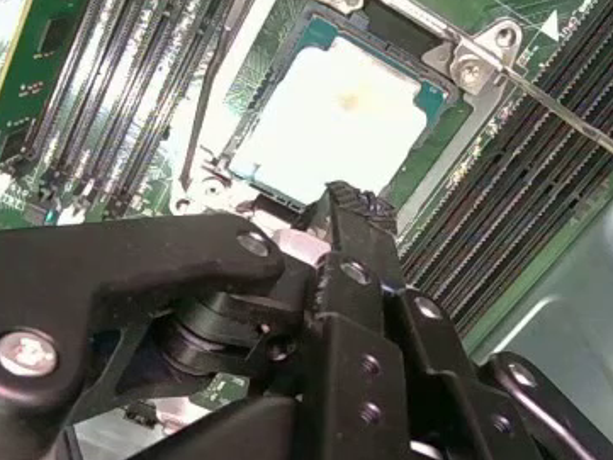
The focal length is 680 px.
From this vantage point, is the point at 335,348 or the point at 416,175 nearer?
the point at 335,348

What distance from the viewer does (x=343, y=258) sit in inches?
4.88

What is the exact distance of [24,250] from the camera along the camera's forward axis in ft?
0.267

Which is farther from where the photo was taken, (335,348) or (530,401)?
(530,401)

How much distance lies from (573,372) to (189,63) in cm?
14.6

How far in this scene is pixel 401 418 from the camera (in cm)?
8.4

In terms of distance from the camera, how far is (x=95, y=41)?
7.51 inches

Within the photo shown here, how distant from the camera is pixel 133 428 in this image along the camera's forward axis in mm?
286

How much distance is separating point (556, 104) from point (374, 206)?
0.252ft

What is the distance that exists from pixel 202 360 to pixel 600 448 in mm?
66

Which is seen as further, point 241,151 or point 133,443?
point 133,443

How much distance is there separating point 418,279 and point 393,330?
0.371 feet

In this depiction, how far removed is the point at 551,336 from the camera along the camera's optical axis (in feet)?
0.715

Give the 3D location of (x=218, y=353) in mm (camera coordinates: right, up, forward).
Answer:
(-14, -20, 107)

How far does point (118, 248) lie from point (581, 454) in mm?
78

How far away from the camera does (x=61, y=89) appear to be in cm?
19.6

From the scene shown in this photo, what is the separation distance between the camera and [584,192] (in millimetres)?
213

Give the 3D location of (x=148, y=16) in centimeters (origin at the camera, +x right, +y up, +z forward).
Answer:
(-4.3, 5.9, 18.8)

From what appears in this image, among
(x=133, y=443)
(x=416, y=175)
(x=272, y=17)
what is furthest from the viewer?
(x=133, y=443)

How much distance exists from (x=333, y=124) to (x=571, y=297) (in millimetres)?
96

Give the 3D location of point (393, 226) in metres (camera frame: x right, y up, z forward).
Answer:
(0.020, 0.001, 0.154)

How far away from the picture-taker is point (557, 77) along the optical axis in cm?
19.7

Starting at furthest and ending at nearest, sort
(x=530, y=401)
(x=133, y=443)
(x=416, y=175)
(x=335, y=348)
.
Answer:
1. (x=133, y=443)
2. (x=416, y=175)
3. (x=530, y=401)
4. (x=335, y=348)
